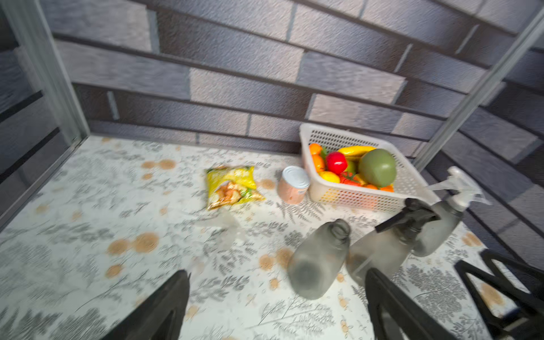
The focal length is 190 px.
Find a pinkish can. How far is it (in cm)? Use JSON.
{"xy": [293, 184], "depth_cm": 46.2}
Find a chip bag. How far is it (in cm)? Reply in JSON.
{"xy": [231, 183], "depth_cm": 43.4}
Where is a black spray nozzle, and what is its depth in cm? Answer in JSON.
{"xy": [416, 214], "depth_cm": 27.3}
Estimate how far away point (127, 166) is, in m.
0.457
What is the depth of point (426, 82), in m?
0.627
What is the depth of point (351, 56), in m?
0.536
